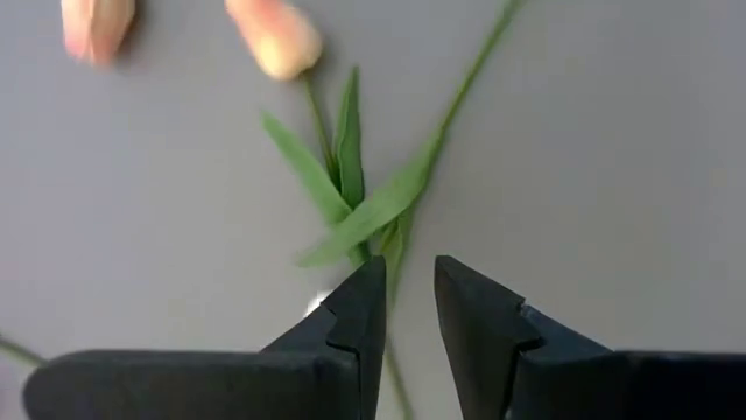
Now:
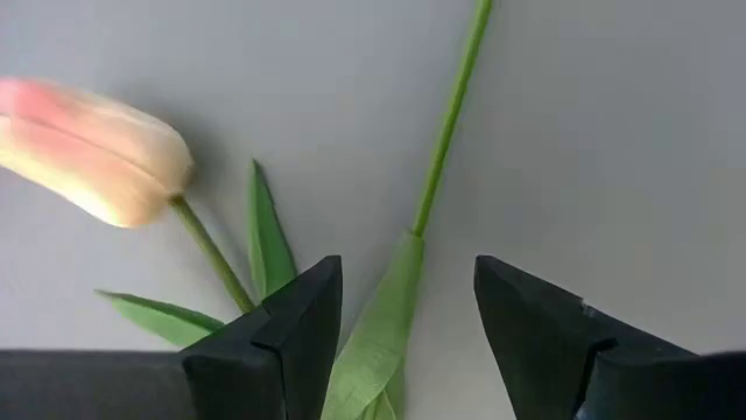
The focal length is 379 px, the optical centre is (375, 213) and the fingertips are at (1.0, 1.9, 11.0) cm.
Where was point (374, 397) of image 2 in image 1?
[393, 217]
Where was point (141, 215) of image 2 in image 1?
[290, 72]
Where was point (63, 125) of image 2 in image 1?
[273, 6]
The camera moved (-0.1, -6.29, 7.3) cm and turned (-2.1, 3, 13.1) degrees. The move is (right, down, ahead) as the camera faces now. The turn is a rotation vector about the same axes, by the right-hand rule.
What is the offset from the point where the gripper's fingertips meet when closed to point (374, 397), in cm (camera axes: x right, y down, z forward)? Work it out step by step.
Same point in image 1: (393, 217)
Lens distortion: small
Corrected for the turn = (393, 217) rotated by (2.1, -3, -13.1) degrees = (372, 201)
Disparity in y = 201 - 397 = -196 px
Pixels from centre = 201 - 213 = -12 px
Depth = (focal length * move down - pixels from centre * move ahead) / disparity = (379 * (-6.29) - (-12) * 7.3) / (-196) = (-2383.91 - (-87.6)) / (-196) = -2296.31 / (-196) = 11.7 cm
Right of the camera = (x - centre x) * depth / focal length = (374 - 375) * 11.7 / 379 = 0.0 cm
Down from the camera = (y - centre y) * depth / focal length = (397 - 213) * 11.7 / 379 = 5.7 cm
Offset = (right, down, depth) - fingertips = (0.0, 5.7, 11.7) - (1.0, 1.9, 11.0) = (-1.0, 3.8, 0.7) cm
Between the fingers? no
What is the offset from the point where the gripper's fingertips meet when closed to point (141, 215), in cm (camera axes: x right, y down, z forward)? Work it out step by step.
Same point in image 1: (290, 72)
Lens distortion: small
Corrected for the turn = (290, 72) rotated by (2.1, -3, -13.1) degrees = (235, 80)
Disparity in y = 80 - 215 = -135 px
Pixels from centre = 80 - 213 = -133 px
Depth = (focal length * move down - pixels from centre * move ahead) / disparity = (379 * (-6.29) - (-133) * 7.3) / (-135) = (-2383.91 - (-970.9)) / (-135) = -1413.01 / (-135) = 10.5 cm
Right of the camera = (x - centre x) * depth / focal length = (141 - 375) * 10.5 / 379 = -6.5 cm
Down from the camera = (y - centre y) * depth / focal length = (215 - 213) * 10.5 / 379 = 0.1 cm
Offset = (right, down, depth) - fingertips = (-6.5, 0.1, 10.5) - (1.0, 1.9, 11.0) = (-7.5, -1.8, -0.5) cm
Between the fingers? no
